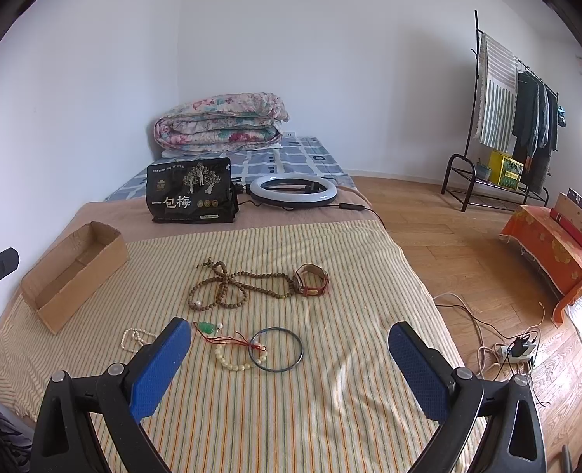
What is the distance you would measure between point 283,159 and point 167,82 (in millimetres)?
1043

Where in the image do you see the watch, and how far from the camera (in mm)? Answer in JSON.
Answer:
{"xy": [311, 285], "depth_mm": 391}

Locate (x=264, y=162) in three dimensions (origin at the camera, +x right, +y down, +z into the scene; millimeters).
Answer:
(-117, -339, 1048)

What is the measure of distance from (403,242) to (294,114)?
1.17 meters

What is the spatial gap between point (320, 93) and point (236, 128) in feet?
2.45

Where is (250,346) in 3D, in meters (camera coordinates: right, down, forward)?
(-0.053, 0.142, 0.285)

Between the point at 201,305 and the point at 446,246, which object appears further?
the point at 446,246

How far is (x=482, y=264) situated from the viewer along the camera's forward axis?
95.4cm

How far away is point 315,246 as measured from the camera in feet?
1.56

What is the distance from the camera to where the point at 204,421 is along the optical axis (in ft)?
0.65

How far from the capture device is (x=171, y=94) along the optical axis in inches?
50.87

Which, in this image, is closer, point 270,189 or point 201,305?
point 201,305

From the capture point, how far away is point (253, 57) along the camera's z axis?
4.327 ft

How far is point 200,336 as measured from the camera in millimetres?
298

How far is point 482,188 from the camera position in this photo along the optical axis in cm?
178.0

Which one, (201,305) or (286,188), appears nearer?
(201,305)

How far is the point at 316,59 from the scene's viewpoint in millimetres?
1355

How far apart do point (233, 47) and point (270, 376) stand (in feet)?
6.06
